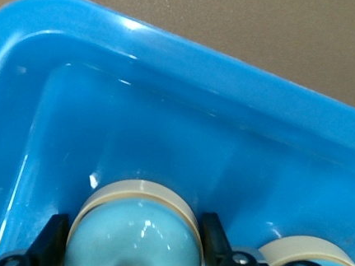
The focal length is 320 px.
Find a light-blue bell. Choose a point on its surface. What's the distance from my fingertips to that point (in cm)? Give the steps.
Where the fingertips would meet: at (134, 225), depth ≈ 16.4 cm
Light-blue bell: at (133, 241), depth ≈ 11.9 cm
Ahead = object depth − fingertip depth = 11.9 − 16.4 = -4.5 cm
Right of the fingertips ≈ 0.3 cm
Down from the fingertips ≈ -1.0 cm
Straight-line distance = √(ahead² + right² + down²) = √((-4.5)² + 0.3² + (-1.0)²) = 4.6 cm
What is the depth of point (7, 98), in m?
0.125
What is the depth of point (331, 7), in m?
0.143
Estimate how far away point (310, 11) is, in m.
0.143
